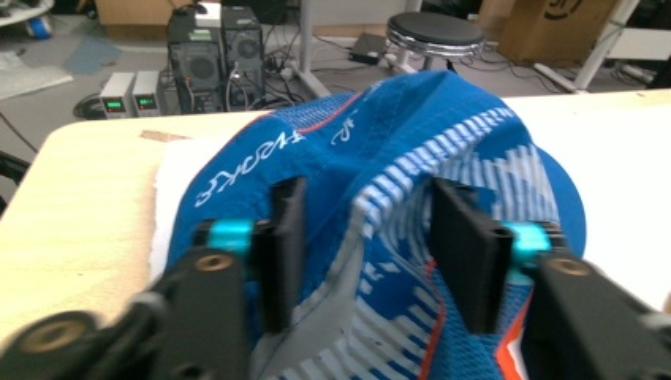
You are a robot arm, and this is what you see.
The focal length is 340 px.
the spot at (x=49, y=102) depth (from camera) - 1.42 m.
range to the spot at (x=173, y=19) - 1.25 m.
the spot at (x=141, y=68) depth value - 1.72 m.
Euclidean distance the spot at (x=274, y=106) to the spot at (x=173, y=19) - 0.49 m.
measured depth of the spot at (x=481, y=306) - 0.08 m.
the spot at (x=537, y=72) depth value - 2.21 m.
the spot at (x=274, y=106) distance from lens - 1.49 m.
